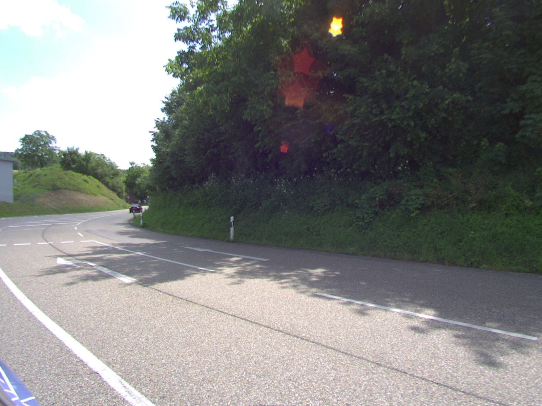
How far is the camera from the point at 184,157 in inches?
969

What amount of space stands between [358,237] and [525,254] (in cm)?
445

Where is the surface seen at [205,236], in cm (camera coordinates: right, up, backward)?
(-329, -161, -1683)

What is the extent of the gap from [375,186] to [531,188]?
460 cm

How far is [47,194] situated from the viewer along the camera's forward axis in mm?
52401

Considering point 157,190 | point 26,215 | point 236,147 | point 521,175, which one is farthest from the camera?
point 26,215

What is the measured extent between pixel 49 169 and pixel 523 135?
7540cm

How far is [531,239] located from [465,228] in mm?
1487

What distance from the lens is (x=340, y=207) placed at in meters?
13.0

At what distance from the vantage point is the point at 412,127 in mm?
11554

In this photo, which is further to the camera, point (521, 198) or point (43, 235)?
point (43, 235)

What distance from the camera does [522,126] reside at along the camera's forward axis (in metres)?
10.8

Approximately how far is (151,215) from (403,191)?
924 inches

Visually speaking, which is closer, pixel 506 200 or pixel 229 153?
pixel 506 200

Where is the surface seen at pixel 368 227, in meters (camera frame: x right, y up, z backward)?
(3.27, -0.80, -11.40)

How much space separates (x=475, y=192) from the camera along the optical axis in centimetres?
1005

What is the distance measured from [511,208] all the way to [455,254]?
213 cm

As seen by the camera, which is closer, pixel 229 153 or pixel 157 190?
pixel 229 153

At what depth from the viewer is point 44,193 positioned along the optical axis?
52.1m

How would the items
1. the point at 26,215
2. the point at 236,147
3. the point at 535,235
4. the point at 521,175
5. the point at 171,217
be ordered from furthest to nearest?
the point at 26,215, the point at 171,217, the point at 236,147, the point at 521,175, the point at 535,235

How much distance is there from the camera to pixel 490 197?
9.77 m

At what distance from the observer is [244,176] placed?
19.6 metres

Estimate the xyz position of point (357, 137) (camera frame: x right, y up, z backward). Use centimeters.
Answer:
(355, 261, -1396)
